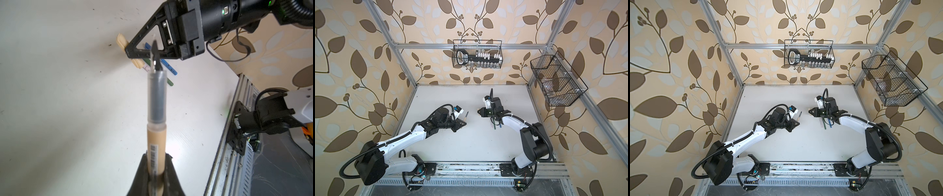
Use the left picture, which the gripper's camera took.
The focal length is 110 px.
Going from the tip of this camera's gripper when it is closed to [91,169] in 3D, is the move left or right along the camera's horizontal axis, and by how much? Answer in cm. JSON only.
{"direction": "left", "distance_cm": 11.3}

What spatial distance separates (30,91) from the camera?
0.20 m

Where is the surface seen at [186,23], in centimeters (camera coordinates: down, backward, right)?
(-7.7, -12.0, 3.3)

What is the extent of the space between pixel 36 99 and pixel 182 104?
12.85 inches

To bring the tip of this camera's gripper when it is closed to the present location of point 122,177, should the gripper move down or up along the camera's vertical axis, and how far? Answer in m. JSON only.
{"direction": "down", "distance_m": 0.089}

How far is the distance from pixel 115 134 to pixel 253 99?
0.63 metres

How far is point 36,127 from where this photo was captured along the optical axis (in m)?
0.18

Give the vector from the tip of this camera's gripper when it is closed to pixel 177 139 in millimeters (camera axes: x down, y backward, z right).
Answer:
(50, -188, 57)

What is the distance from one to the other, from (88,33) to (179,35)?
0.27m

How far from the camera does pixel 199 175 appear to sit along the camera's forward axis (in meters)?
0.27

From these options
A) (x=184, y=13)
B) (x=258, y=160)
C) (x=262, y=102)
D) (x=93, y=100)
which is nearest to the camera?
(x=184, y=13)

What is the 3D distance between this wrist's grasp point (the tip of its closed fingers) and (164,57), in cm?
12.6

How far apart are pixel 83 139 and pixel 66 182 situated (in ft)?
0.20

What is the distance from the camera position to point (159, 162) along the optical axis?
0.223ft

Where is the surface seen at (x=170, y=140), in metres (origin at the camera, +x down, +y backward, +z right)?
(0.098, -0.273, 0.034)

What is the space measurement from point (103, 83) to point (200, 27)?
22.4 centimetres

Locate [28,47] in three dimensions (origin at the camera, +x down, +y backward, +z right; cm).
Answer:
(-9.6, -22.3, -26.2)

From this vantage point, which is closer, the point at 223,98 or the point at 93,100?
the point at 93,100

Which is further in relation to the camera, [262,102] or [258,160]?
[258,160]

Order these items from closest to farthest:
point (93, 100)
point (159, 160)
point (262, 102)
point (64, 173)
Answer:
1. point (159, 160)
2. point (64, 173)
3. point (93, 100)
4. point (262, 102)

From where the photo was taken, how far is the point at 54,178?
0.17m

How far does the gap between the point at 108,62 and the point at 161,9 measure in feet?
0.66

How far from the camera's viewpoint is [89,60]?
265 mm

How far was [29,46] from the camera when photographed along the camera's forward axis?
22.5 centimetres

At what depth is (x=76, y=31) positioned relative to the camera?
0.28m

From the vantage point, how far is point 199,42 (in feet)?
0.42

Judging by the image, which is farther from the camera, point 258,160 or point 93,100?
point 258,160
